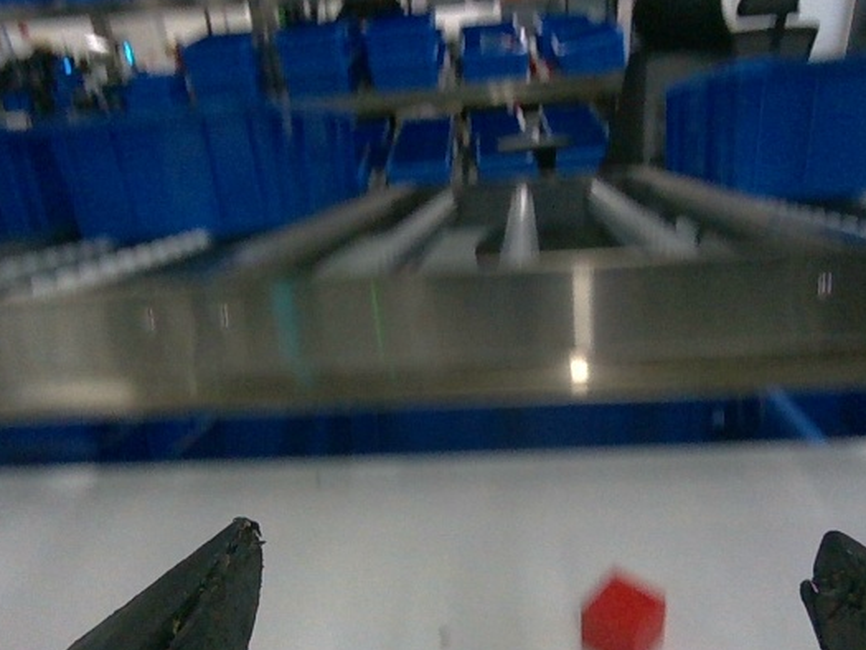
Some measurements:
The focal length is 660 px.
<question>Suppose you drive the end effector forward by 10 in. Would you still come up short of the block?</question>
<answer>No.</answer>
<question>Find the left/right offset of the block relative to the tips of the gripper. A rough figure will do.</question>
<answer>Right by 3 in.</answer>
